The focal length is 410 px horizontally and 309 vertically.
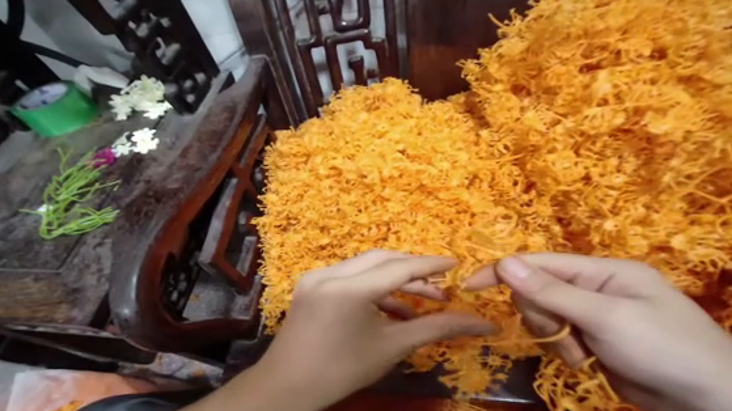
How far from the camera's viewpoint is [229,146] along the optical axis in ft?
1.484

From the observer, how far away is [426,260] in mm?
244

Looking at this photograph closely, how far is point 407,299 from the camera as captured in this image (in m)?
0.289

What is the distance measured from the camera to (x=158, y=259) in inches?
11.73

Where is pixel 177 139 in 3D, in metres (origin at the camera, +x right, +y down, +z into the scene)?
(-0.239, -0.110, 0.508)

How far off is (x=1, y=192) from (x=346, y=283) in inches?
21.54

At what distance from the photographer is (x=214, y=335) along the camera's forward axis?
14.33 inches

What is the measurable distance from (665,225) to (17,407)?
2.650 feet

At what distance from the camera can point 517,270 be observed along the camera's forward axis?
233 millimetres

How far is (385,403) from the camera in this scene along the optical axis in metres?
0.484

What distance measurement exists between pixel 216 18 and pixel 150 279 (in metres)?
0.567

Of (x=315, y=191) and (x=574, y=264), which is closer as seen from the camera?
(x=574, y=264)

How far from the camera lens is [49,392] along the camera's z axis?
19.63 inches

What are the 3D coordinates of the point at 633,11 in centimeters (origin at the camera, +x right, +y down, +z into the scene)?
(22.4, -21.5, 42.5)

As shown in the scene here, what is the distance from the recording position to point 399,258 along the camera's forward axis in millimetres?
244

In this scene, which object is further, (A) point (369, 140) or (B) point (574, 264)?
(A) point (369, 140)

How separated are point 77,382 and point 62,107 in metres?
0.542

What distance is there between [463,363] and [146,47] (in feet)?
1.846

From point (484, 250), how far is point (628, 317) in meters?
0.249

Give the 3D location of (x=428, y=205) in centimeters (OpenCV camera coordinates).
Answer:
(6.3, 0.2, 45.0)
